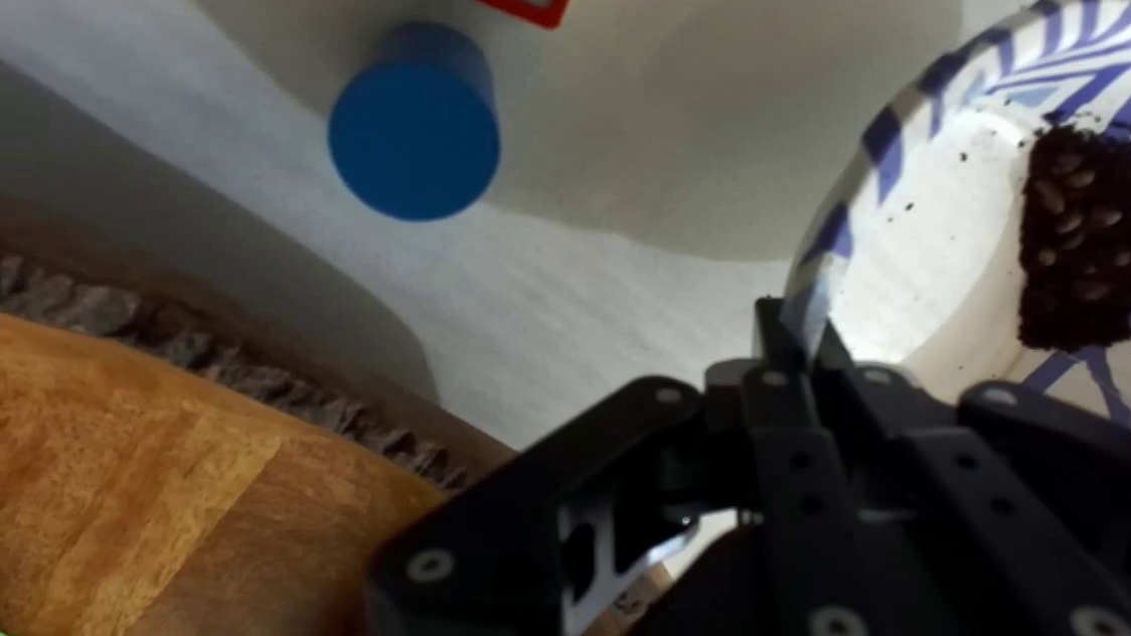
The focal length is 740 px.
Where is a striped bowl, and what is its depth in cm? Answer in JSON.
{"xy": [935, 223], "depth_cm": 23.3}
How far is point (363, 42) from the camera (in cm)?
17.9
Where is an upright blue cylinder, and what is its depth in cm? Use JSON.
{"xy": [416, 142], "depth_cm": 13.5}
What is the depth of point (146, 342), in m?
0.143
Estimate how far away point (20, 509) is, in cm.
19.3
